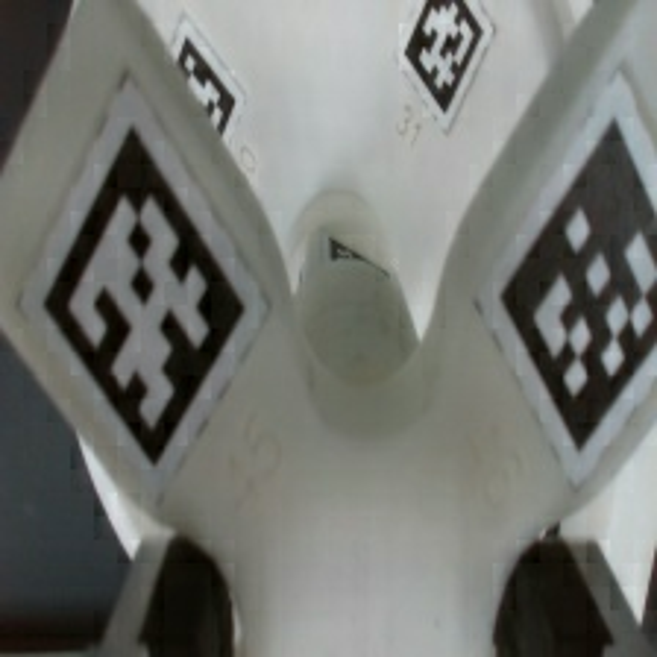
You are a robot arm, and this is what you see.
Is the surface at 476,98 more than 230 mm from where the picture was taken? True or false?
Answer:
false
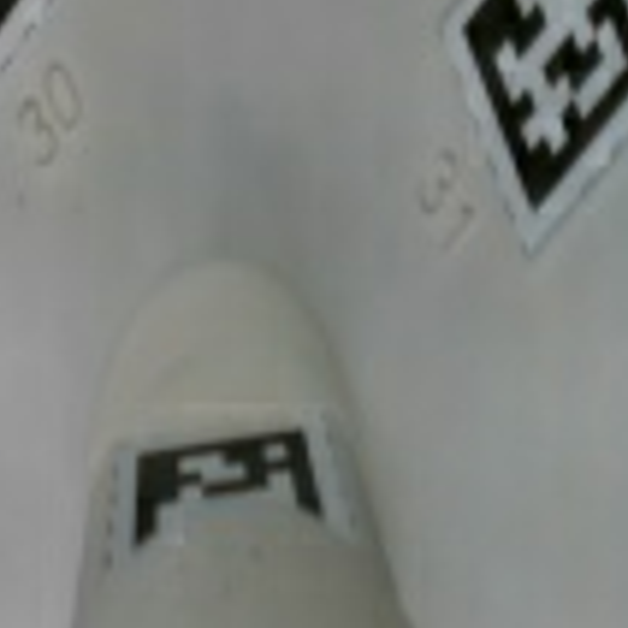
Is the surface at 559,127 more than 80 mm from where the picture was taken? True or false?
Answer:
true
